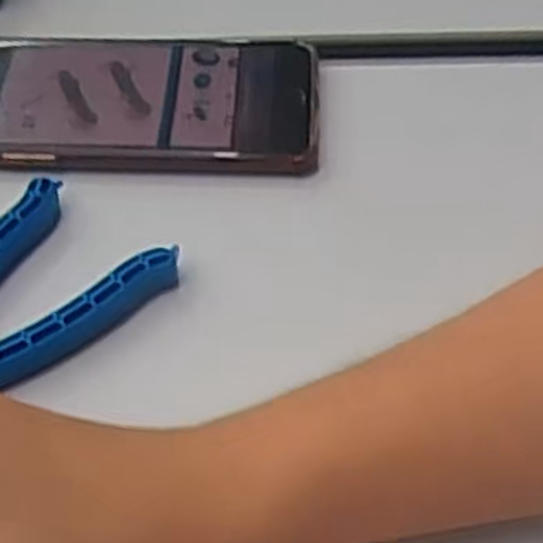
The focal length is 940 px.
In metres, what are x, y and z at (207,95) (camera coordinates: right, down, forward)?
(-0.028, -0.075, 0.405)

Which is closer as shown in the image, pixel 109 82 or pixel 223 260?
pixel 223 260

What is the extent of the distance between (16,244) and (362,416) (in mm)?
164

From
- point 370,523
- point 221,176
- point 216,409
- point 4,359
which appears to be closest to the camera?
point 370,523

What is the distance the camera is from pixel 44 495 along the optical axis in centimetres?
21.1

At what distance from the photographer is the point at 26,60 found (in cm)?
41.7

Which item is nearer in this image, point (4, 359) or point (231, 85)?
point (4, 359)

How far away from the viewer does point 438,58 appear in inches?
17.08

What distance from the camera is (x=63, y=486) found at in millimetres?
214

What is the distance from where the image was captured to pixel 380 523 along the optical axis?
0.830 ft

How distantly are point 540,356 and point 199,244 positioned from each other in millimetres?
151

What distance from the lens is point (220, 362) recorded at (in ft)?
1.137

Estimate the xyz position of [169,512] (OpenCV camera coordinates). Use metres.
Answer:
(-0.025, 0.058, 0.223)

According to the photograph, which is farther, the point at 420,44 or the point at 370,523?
the point at 420,44

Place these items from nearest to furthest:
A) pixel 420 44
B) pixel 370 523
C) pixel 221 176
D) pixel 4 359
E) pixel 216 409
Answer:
pixel 370 523, pixel 4 359, pixel 216 409, pixel 221 176, pixel 420 44

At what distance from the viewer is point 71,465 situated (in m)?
0.219

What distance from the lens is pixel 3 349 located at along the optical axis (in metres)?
0.312

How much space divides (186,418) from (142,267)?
2.26 inches

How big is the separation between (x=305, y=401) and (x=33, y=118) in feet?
0.675

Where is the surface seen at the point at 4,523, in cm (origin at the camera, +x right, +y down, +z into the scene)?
(-6.0, 5.6, 20.5)

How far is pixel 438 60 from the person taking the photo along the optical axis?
0.434m

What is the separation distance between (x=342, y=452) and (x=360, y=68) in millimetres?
239

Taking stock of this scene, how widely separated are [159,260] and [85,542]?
0.479 feet
